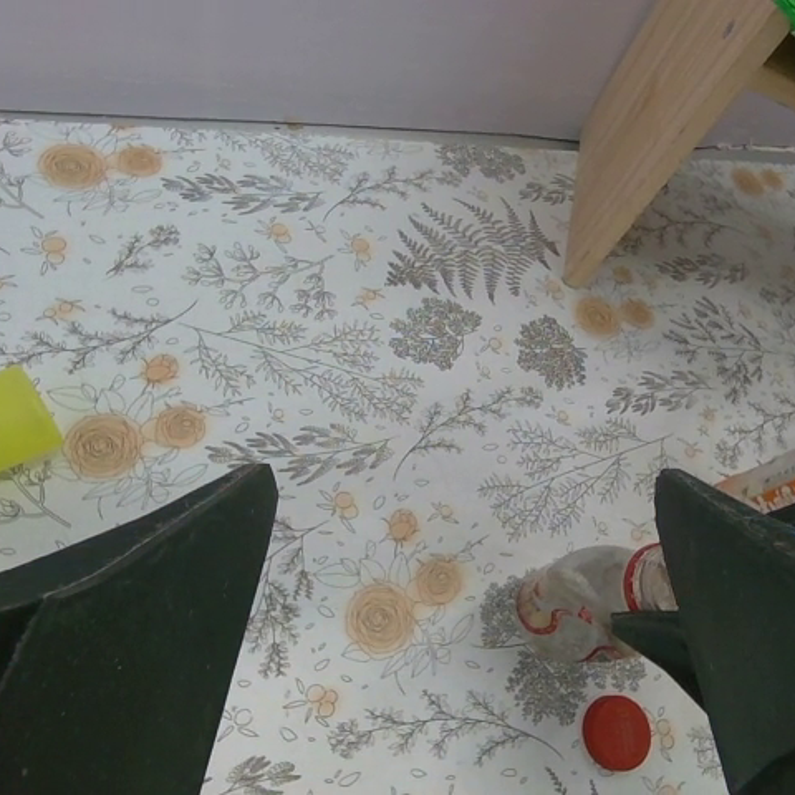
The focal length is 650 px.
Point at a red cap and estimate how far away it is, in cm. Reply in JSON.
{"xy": [616, 727], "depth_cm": 37.4}
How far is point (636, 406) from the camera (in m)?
0.495
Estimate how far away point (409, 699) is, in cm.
35.4
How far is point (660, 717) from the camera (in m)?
0.395
